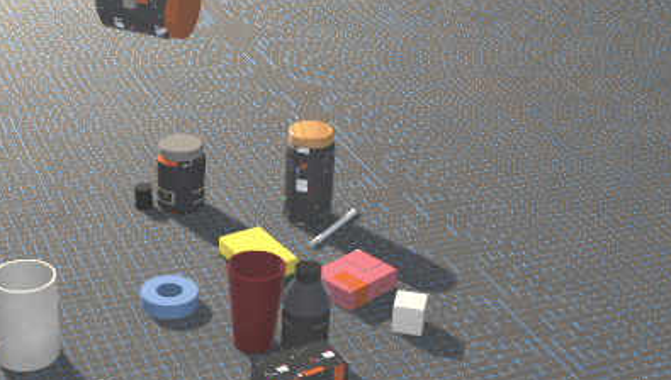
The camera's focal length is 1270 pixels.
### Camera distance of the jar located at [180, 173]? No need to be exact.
1.7 metres

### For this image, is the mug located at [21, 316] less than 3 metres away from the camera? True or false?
True

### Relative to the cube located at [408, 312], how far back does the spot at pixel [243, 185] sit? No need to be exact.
0.3 metres

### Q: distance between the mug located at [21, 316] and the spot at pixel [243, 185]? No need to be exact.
0.5 metres

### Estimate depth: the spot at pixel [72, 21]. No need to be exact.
2.4 metres

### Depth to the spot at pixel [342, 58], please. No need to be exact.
2.3 metres

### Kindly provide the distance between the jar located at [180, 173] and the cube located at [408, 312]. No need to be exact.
0.4 metres

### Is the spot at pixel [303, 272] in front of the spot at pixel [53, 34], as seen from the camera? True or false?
True

